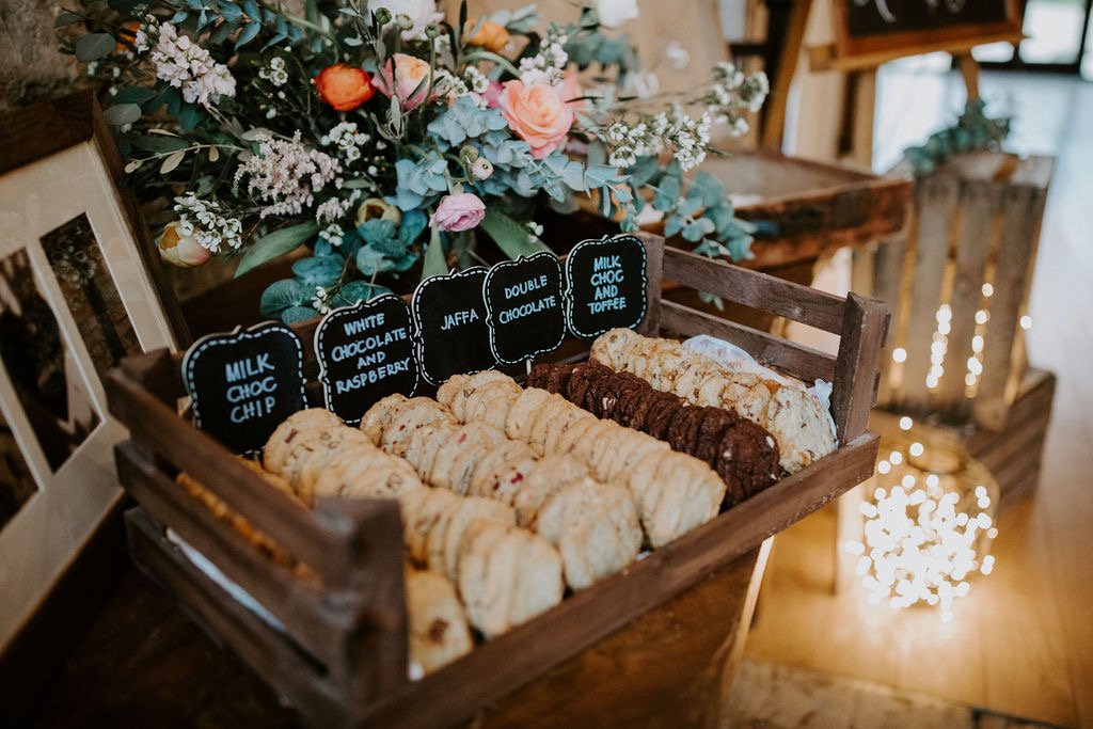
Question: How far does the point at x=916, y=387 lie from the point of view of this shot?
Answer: 217 cm

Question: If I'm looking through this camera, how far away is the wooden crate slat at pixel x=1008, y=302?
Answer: 205 cm

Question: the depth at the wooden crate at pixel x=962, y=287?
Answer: 208 cm

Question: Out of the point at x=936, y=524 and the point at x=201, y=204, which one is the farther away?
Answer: the point at x=936, y=524

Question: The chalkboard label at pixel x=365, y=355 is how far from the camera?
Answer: 110 cm

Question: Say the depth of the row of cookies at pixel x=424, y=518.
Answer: 96 cm

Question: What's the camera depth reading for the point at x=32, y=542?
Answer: 99 cm

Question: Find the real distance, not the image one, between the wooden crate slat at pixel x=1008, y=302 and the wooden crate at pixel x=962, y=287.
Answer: 7 cm

